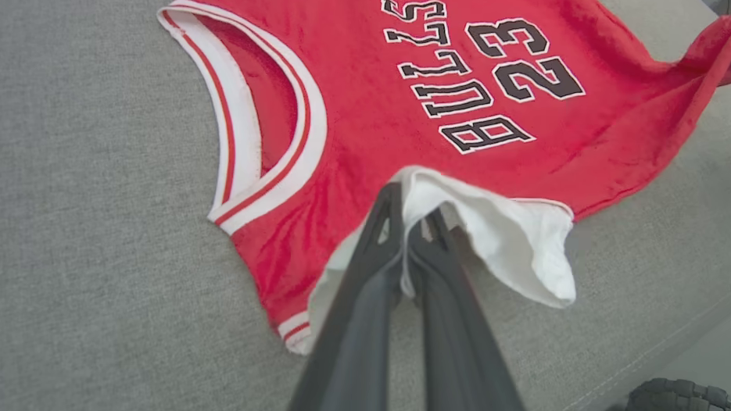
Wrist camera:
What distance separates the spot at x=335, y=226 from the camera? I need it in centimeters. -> 21.1
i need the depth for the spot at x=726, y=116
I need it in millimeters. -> 353
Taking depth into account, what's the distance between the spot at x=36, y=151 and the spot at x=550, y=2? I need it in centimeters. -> 41.9
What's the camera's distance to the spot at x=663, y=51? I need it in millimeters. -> 371
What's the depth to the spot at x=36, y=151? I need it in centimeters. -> 20.3
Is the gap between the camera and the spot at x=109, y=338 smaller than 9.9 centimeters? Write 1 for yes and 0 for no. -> 0
